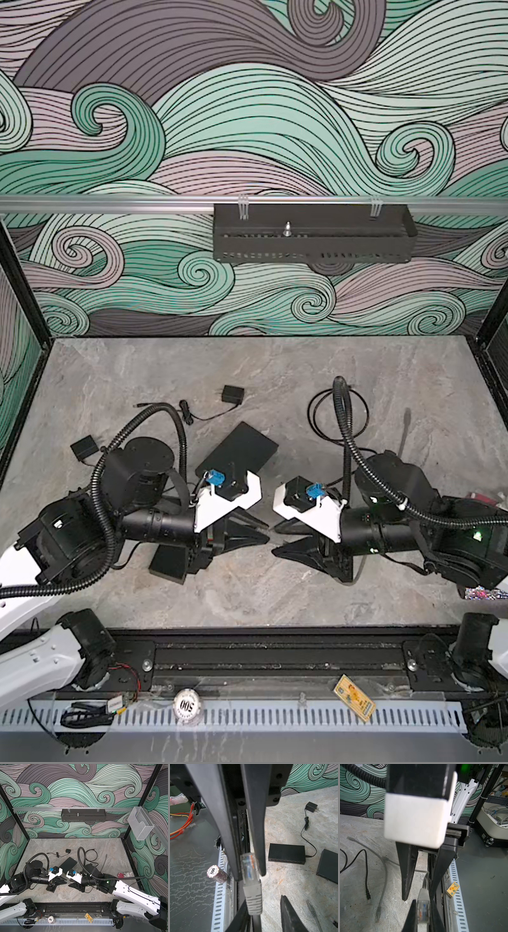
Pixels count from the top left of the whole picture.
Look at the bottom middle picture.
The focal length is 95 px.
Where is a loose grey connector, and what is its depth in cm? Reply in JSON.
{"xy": [311, 907], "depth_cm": 29.4}
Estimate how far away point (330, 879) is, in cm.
31.3
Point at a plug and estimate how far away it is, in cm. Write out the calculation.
Position in the image: (248, 864)
Endpoints: (249, 852), (254, 915)
Size in the image = sqrt((254 - 249)^2 + (915 - 852)^2) = 63 px
Actual size: about 4.4 cm
Depth = focal length * actual size / size in the image = 95 * 4.4 / 63 = 6.6 cm
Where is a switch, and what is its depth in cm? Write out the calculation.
Position in the image: (286, 851)
Endpoints: (269, 851), (308, 855)
Size in the image = sqrt((308 - 269)^2 + (855 - 851)^2) = 39 px
Actual size: about 15.7 cm
Depth = focal length * actual size / size in the image = 95 * 15.7 / 39 = 38.2 cm
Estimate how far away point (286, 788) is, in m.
0.631
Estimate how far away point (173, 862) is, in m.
0.421
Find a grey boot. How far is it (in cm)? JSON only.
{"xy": [253, 897], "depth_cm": 6.7}
